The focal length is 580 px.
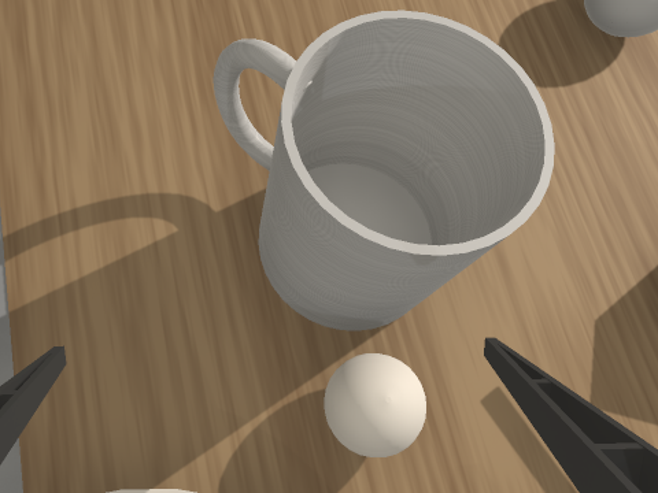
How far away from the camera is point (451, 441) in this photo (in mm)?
252

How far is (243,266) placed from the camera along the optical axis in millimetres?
262

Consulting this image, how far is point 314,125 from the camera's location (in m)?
0.236

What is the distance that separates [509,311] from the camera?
27.7cm

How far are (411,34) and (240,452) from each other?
17.2cm

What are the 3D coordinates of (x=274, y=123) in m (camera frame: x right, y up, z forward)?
(-0.027, 0.061, 0.289)

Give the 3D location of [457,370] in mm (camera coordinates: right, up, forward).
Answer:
(57, -55, 263)

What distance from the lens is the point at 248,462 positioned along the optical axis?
234 mm

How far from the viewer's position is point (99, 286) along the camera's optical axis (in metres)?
0.247

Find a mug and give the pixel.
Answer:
[388, 159]

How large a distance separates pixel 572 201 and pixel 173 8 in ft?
0.754

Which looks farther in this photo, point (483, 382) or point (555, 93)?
point (555, 93)

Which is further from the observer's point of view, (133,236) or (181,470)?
(133,236)

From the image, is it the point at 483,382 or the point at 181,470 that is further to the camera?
the point at 483,382

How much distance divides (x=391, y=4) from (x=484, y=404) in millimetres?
218

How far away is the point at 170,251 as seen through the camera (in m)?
0.258

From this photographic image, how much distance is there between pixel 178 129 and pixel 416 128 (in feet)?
0.377

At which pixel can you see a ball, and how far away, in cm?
(374, 406), 21.2 cm

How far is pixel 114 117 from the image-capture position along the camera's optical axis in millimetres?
275
